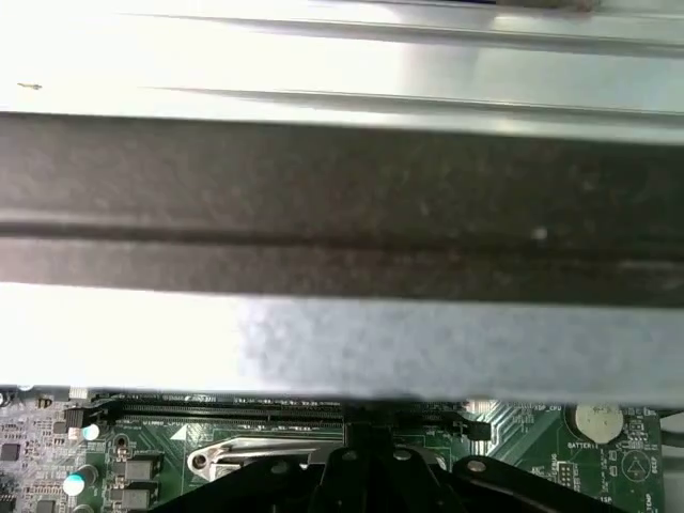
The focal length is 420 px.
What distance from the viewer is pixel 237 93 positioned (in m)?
0.216

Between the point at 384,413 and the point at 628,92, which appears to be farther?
the point at 628,92

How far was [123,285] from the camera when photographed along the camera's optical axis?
63 millimetres

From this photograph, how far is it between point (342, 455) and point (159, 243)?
0.069 meters

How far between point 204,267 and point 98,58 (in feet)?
0.708

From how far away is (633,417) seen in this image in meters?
0.175

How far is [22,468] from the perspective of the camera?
0.165 meters

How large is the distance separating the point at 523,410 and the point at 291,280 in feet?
0.484

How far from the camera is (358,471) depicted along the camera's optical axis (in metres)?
0.095

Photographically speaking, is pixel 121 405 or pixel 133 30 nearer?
pixel 121 405

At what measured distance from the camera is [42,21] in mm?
212

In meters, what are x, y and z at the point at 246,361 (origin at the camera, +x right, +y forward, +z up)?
(-0.014, 0.062, -0.015)

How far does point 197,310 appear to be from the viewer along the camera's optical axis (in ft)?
0.205

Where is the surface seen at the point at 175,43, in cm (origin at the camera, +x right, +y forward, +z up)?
(-8.7, 21.9, 11.4)

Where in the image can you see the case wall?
(342,204)

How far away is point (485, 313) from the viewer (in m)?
0.065

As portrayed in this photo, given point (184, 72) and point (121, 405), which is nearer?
point (121, 405)

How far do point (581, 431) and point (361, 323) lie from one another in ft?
0.500
